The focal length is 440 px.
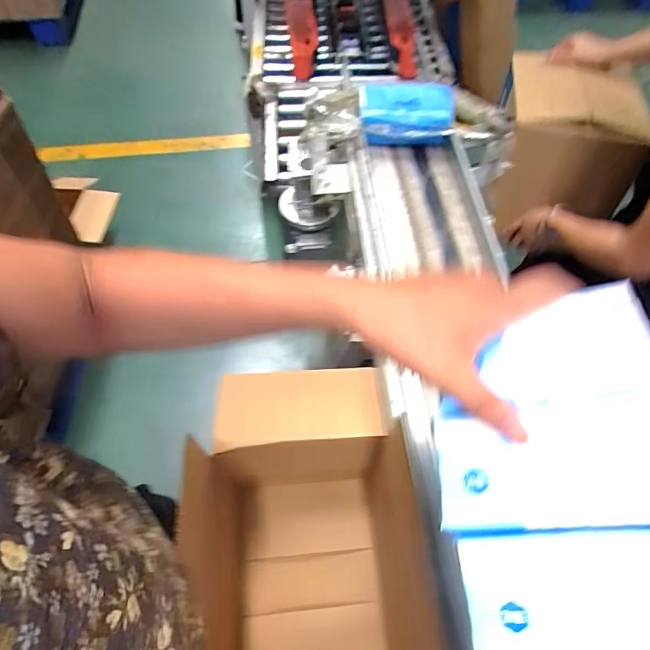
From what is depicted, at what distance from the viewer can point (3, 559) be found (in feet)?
0.647

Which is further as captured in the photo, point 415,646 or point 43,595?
point 415,646

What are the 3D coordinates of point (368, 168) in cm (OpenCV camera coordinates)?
(7.2, -25.8, 71.8)

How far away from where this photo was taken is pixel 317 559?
2.526ft

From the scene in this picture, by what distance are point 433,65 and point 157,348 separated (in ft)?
5.580

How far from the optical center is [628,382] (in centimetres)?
25.3

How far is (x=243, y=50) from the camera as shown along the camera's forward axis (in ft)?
8.008

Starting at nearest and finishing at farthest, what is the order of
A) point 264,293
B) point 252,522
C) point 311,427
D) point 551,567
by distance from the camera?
point 551,567 → point 264,293 → point 311,427 → point 252,522

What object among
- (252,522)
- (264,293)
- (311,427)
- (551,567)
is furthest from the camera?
(252,522)

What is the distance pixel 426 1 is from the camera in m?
1.675

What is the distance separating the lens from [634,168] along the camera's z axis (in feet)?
2.664

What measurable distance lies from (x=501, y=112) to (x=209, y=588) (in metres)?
0.956

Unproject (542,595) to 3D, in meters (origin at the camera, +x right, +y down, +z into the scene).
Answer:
(0.112, 0.139, 0.225)

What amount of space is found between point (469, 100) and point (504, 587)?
76.2cm

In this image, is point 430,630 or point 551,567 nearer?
point 551,567

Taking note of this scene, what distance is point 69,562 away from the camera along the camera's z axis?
9.04 inches

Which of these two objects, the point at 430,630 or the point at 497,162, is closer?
the point at 430,630

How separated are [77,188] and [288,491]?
1345mm

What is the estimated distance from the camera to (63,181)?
5.029 ft

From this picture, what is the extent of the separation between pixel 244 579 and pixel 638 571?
27.00 inches

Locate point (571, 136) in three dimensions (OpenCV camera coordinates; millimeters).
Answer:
(453, -347, 805)

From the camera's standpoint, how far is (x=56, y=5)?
2.117m

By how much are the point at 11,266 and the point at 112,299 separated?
60 mm
